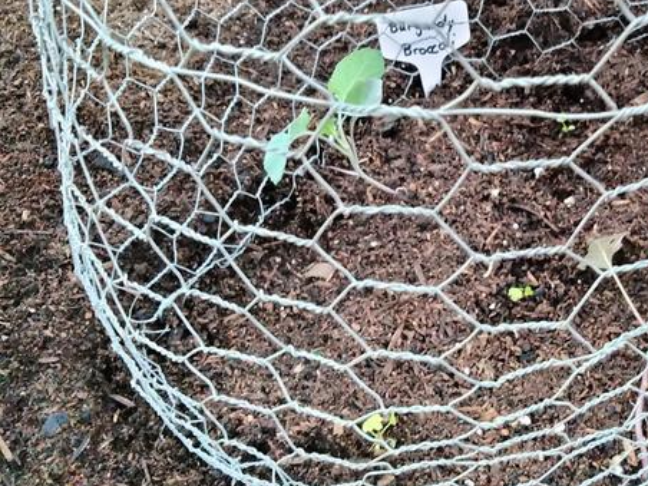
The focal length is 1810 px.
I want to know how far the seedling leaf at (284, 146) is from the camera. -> Around 1051 mm.
